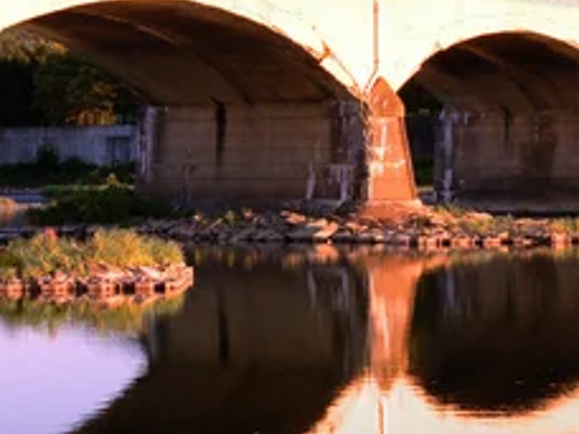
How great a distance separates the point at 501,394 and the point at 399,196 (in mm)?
28867

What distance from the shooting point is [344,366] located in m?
20.2

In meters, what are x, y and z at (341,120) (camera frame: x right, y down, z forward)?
(1.38, -2.56, 46.72)

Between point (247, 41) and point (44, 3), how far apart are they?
31.0 ft

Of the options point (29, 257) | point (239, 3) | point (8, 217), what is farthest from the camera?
point (8, 217)

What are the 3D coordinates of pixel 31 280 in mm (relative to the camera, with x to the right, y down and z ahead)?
(-4313, 1061, 29702)

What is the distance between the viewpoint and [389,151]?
4629 cm

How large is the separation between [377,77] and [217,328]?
2347 cm

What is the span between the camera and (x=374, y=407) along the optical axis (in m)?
17.0

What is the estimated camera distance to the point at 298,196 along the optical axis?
157ft

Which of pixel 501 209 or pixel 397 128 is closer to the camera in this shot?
pixel 397 128

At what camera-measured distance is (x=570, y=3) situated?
54300 millimetres

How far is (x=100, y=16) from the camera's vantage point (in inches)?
1665

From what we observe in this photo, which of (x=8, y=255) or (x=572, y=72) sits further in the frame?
(x=572, y=72)

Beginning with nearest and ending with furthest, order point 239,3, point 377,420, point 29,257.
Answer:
point 377,420 < point 29,257 < point 239,3

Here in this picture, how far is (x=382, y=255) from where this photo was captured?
131 ft

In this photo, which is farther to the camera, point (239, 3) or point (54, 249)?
point (239, 3)

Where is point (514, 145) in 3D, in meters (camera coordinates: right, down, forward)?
(8.06, -2.55, 63.03)

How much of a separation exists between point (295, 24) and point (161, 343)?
21805mm

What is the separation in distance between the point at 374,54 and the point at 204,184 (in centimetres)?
701

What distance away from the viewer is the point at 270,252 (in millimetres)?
41087

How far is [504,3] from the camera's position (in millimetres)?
51129

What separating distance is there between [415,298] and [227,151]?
21827mm
